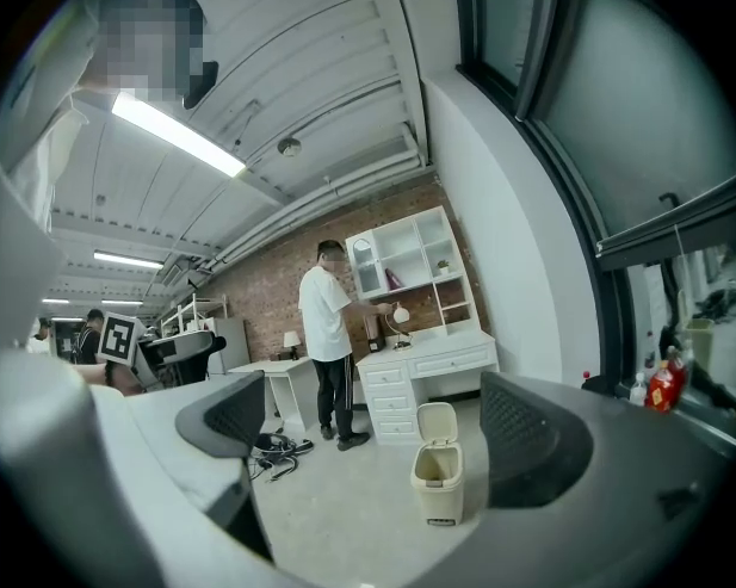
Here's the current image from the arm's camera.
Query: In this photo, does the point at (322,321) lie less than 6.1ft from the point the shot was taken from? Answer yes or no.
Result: yes
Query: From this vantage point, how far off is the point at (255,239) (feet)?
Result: roughly 7.6ft
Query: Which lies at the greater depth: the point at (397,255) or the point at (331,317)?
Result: the point at (397,255)
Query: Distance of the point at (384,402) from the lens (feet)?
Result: roughly 4.2ft
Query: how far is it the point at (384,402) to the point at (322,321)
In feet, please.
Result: roughly 2.6ft
